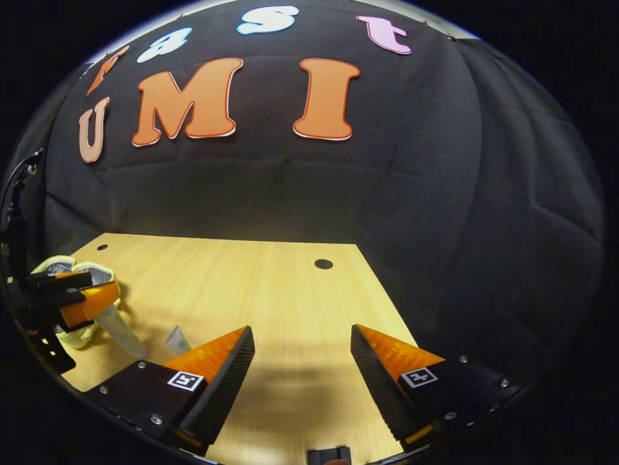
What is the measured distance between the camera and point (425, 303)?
2.317 feet

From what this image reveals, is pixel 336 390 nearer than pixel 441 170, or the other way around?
pixel 336 390

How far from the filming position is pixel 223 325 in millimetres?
342

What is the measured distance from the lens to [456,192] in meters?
0.542

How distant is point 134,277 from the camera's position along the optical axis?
1.366 ft

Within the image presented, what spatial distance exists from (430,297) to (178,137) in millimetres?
1078

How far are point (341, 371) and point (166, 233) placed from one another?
0.750 meters

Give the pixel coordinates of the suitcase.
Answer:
(66, 266)

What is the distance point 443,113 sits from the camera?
473 millimetres

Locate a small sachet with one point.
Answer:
(178, 339)

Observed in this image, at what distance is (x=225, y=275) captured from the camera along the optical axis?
50.1 centimetres

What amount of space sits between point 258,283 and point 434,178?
682mm

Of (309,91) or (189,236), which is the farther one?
(189,236)

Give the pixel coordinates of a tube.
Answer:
(121, 330)

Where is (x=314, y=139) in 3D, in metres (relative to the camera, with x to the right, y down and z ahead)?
(0.019, -0.294, 0.530)

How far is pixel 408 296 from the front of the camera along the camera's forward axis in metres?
0.770

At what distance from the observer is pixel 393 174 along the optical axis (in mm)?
609

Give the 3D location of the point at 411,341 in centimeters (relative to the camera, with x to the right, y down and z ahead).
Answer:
(20.9, 24.4, 32.5)

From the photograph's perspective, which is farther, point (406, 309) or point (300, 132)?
point (406, 309)

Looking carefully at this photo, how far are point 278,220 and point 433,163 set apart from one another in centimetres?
58.2
